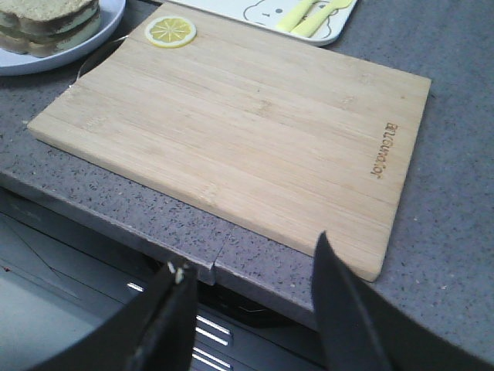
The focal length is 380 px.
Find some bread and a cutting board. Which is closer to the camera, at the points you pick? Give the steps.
Bread: at (36, 27), depth: about 39.5 cm
Cutting board: at (283, 135), depth: about 34.9 cm
Comparison: 34.9 < 39.5
Closer: cutting board
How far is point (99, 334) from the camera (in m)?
0.073
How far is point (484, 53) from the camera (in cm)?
46.1
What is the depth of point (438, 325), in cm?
26.9
